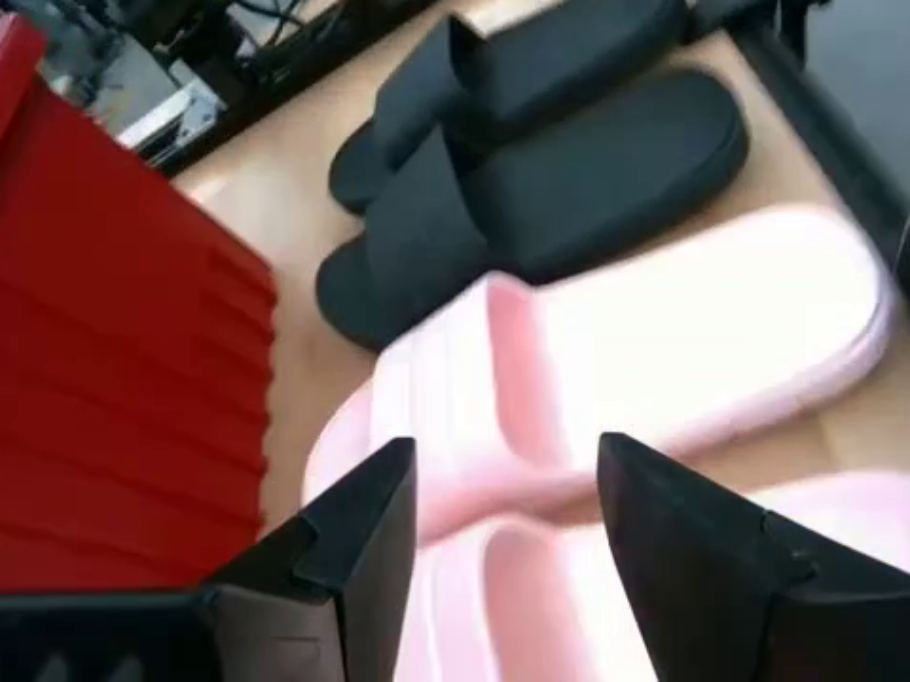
If this photo were printed on thin paper and viewed from the printed side, on which side would the pink slide at (679, 347) be: left or right?
right

If you pull the pink slide at (679, 347) toward the centre of the photo, on which side of it are you, left or right?
left

If the photo were rotated 90 degrees clockwise, which would be further right: the pink slide at (679, 347) or the black slide at (531, 211)?
the black slide

